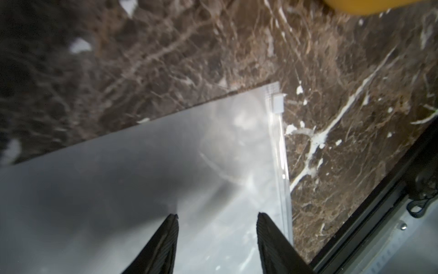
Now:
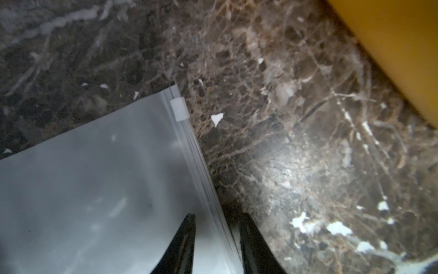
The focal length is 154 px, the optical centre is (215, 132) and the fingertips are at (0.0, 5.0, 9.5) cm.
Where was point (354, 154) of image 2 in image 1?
[275, 42]
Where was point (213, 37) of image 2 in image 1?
out of view
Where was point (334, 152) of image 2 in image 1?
[260, 42]
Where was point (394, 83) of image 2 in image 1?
out of view
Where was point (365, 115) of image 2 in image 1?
[280, 1]
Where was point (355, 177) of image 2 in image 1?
[278, 66]
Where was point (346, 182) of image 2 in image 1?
[272, 72]
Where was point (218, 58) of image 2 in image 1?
out of view
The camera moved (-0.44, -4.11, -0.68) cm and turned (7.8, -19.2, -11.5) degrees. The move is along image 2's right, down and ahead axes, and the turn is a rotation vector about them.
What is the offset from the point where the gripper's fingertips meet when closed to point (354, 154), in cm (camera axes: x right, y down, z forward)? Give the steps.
In image 1: (275, 42)
Lens distortion: small, but non-square pixels can throw off triangulation
Depth by eye ≈ 9.0 cm
Right of the camera ≈ 8.3 cm
Down from the camera ≈ 1.2 cm
From the fingertips = (right, down, depth) - fingertips = (8.3, 1.2, 9.0) - (0.0, 5.0, 9.5) = (8.3, -3.8, -0.5) cm
Is that point where the fingertips would close? no
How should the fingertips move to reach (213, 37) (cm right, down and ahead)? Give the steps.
In image 1: out of view, so can't triangulate
Depth by eye ≈ 8.7 cm
Right of the camera ≈ -0.1 cm
Down from the camera ≈ -5.1 cm
From the fingertips = (right, down, depth) - fingertips = (-0.1, -5.1, 8.7) - (0.0, 5.0, 9.5) = (-0.1, -10.1, -0.8) cm
Is that point where the fingertips would close? no
